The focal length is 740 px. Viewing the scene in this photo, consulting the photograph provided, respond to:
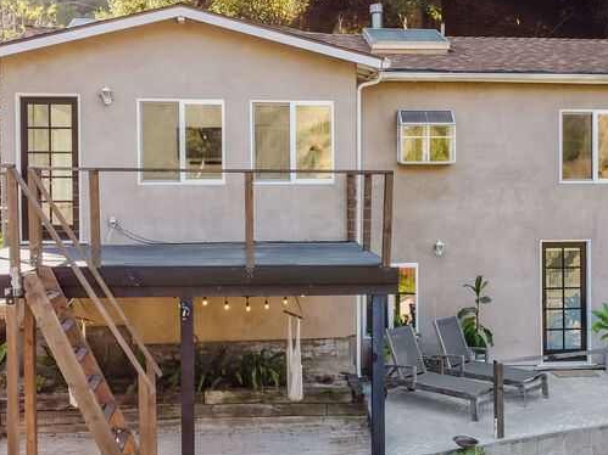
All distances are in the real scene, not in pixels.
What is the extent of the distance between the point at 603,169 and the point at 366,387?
18.7 feet

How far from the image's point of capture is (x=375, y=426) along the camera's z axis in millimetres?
8082

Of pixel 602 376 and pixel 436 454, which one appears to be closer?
pixel 436 454

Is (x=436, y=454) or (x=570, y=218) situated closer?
(x=436, y=454)

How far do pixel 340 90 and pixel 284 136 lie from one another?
1081mm

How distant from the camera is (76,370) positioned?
728 cm

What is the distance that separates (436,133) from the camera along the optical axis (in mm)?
12348

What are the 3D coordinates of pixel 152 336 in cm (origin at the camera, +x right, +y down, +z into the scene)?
(-221, 161, 1125)

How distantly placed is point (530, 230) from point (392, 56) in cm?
387

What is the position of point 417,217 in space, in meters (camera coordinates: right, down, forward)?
(1.93, -0.18, 12.50)

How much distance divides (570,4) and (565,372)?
17.3m

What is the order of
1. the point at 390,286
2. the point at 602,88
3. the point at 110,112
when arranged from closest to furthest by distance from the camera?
1. the point at 390,286
2. the point at 110,112
3. the point at 602,88

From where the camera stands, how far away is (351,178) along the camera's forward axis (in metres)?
11.0

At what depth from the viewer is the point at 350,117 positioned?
11.0 m

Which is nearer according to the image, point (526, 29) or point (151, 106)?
point (151, 106)

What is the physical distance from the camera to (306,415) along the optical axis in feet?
33.3

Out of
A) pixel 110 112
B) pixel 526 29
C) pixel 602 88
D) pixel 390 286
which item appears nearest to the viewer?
pixel 390 286

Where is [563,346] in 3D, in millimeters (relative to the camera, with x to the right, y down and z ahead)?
(4609, 2106, 12946)

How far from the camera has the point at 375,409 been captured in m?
8.04

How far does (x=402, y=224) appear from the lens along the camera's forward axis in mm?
12475

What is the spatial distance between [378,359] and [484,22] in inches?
809

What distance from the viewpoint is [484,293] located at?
1266 cm

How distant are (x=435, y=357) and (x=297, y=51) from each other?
503cm
